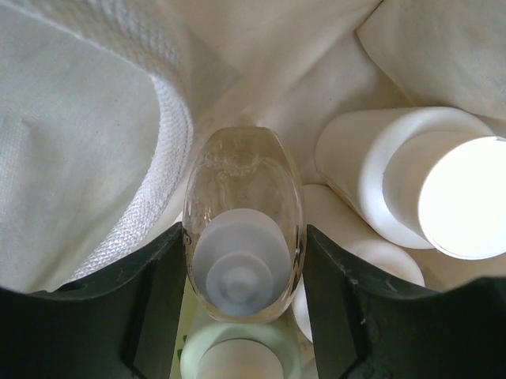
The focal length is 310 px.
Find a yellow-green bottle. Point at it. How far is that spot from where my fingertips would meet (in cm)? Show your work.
Where the fingertips would meet: at (244, 230), depth ~ 14.9 cm
Yellow-green bottle: at (238, 355), depth ~ 14.9 cm
Forward = object depth - fingertip depth = 14.9 - 14.9 = 0.0 cm
Right of the fingertips ~ -0.3 cm
Down from the fingertips ~ 6.1 cm
Total distance = sqrt(forward**2 + right**2 + down**2) = sqrt(0.0**2 + (-0.3)**2 + 6.1**2) = 6.1 cm
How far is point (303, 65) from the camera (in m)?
0.24
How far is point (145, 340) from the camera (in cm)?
8.9
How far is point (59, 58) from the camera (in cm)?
25.0
